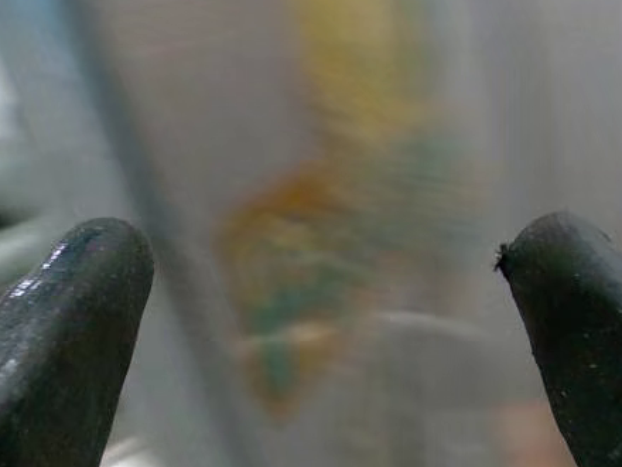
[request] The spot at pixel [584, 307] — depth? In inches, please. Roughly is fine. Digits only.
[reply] 3
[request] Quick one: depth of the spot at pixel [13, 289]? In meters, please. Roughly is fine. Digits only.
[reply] 0.07
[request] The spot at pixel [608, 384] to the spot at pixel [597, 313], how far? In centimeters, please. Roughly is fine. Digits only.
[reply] 1
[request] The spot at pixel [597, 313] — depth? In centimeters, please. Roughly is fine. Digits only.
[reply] 7
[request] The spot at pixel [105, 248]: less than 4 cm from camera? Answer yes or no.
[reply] No
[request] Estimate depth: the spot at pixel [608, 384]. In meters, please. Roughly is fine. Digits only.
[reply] 0.07
